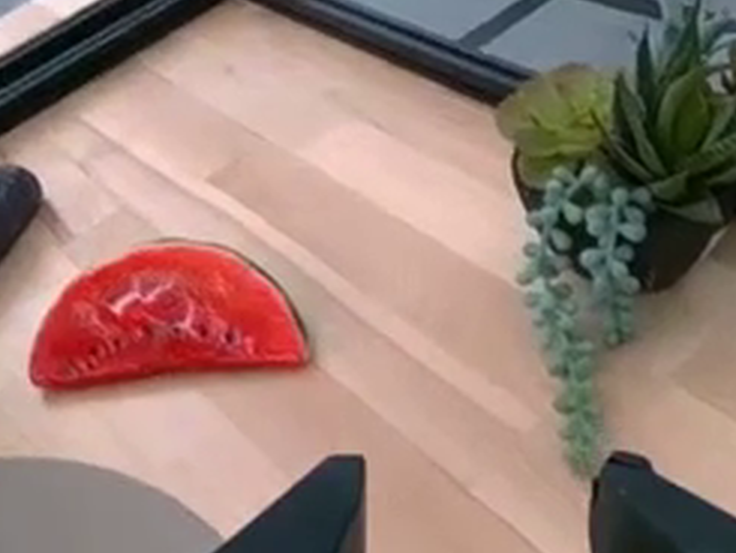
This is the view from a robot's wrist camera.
Width of the watermelon slice please.
roughly 0.068 m
How far is the watermelon slice from where the picture was taken?
Approximately 0.488 m.
